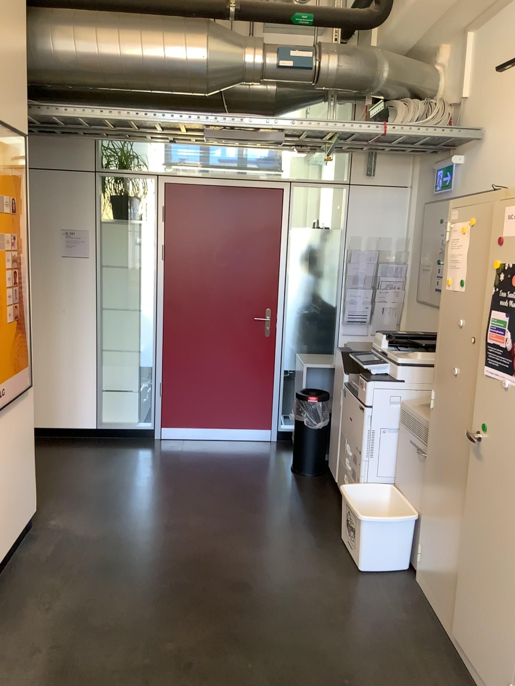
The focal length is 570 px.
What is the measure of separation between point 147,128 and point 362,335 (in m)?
2.24

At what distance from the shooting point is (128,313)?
15.7 ft

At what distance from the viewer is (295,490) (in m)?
3.93

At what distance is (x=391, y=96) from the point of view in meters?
3.86

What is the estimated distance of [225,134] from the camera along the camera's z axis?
352 cm

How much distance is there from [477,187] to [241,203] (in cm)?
182

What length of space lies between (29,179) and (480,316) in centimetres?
357

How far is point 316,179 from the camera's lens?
180 inches

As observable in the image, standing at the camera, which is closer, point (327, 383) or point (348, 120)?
point (348, 120)

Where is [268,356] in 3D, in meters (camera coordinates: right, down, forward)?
(0.10, 0.17, 4.79)

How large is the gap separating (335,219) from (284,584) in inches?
113

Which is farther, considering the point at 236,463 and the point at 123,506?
the point at 236,463

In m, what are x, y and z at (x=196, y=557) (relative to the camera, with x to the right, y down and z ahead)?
(-0.32, 1.17, 3.02)

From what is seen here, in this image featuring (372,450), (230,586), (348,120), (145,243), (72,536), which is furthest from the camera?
(145,243)

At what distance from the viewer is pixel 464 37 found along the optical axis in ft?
12.1

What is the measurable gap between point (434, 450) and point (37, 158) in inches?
141

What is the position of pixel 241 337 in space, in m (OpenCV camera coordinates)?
(-0.12, 0.02, 4.75)

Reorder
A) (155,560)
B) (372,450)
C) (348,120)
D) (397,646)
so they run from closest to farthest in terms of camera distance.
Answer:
1. (397,646)
2. (155,560)
3. (372,450)
4. (348,120)

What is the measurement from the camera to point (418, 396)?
3.06m

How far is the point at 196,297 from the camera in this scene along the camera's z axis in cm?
467

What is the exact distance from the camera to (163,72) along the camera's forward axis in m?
3.27

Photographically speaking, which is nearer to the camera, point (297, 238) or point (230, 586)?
point (230, 586)

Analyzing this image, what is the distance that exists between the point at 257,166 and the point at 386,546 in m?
2.95
